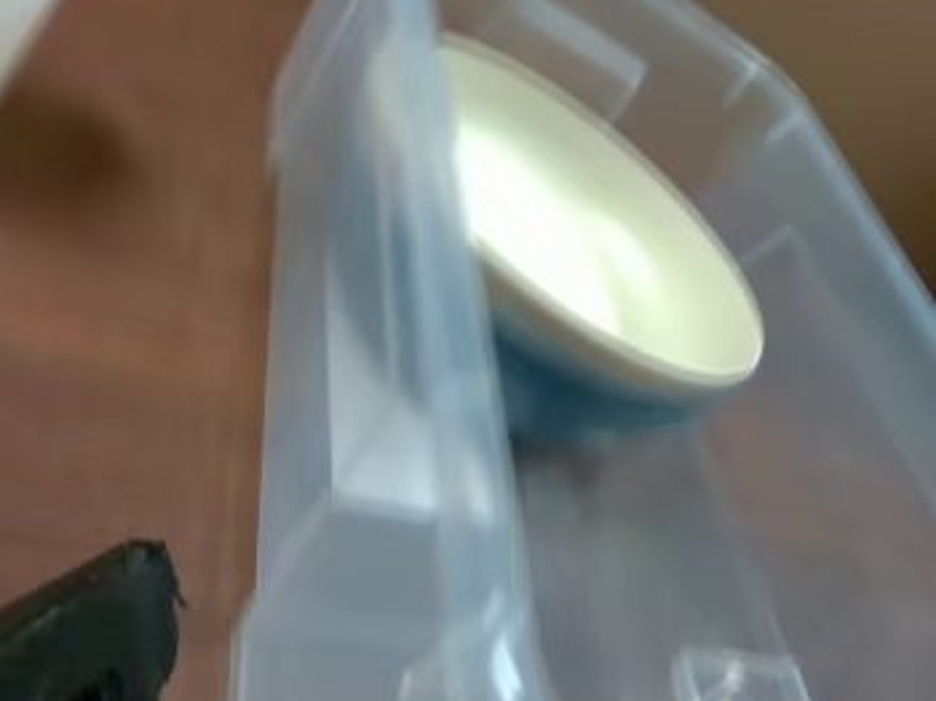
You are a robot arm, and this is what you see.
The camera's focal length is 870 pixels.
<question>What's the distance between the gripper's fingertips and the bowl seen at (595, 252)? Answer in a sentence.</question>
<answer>The bowl seen at (595, 252) lies roughly 33.7 cm from the fingertips.</answer>
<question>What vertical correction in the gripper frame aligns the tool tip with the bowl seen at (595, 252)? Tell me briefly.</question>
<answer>The gripper should go 10.4 cm down.</answer>
